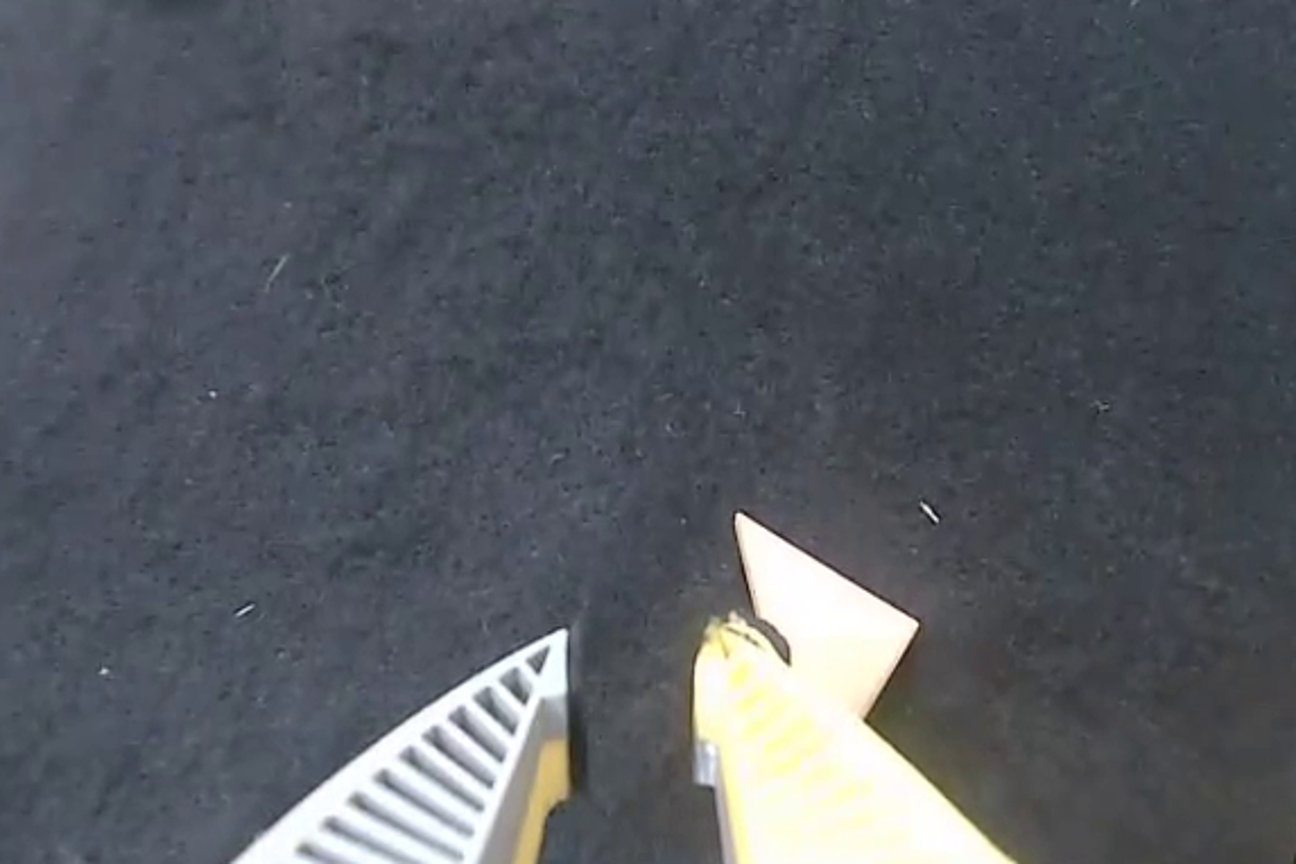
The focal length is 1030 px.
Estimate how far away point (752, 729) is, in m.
0.112
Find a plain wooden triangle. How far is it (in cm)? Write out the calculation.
Location: (849, 636)
Opposite edges: (746, 582), (891, 670)
Size in the image = sqrt((891 - 746)^2 + (670 - 582)^2) = 170 px
True size: about 2.6 cm
Distance from the camera = focal length * true size / size in the image = 1030 * 2.6 / 170 = 15.8 cm
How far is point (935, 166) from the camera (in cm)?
21.3
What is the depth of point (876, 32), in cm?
22.9
